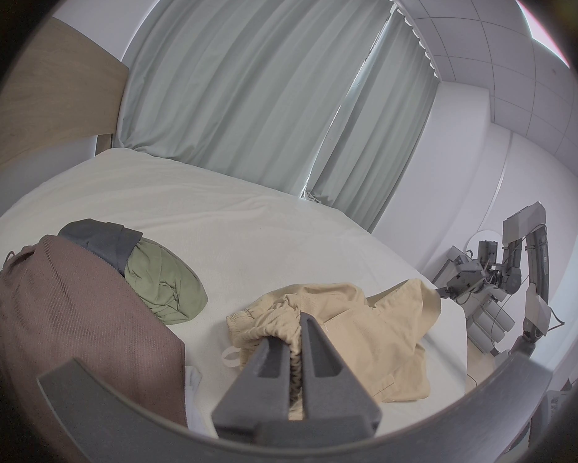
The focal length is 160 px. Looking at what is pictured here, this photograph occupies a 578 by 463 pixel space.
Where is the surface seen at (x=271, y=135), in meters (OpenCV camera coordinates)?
(-0.127, -0.668, 1.012)

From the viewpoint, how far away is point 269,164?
3.739 feet

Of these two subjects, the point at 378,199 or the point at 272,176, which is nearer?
the point at 272,176

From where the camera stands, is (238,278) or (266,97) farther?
(266,97)

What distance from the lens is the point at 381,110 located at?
1173 mm

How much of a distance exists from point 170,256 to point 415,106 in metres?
2.54

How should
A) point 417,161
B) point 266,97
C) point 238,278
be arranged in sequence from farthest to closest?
1. point 417,161
2. point 266,97
3. point 238,278

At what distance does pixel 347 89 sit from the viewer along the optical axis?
0.99 metres

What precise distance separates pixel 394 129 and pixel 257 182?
158.8 centimetres

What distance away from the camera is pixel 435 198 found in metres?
1.52

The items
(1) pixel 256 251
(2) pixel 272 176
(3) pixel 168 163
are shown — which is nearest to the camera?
(1) pixel 256 251

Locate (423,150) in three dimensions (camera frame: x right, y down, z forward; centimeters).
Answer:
(178.5, -108.5, 158.4)

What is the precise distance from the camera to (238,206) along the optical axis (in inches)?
23.37

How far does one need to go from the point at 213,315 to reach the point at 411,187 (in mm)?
2399

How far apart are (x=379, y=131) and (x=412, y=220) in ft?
3.87

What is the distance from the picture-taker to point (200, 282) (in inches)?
8.67

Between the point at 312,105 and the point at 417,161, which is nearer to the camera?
the point at 312,105

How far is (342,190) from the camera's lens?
1621 millimetres

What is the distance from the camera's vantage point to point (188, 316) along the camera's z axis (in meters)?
0.18

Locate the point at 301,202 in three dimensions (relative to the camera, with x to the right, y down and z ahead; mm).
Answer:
(96, -220, 1204)

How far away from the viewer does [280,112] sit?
0.94 m

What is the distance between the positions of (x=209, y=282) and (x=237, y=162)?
98.9cm

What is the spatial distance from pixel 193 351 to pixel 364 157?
1.83 metres
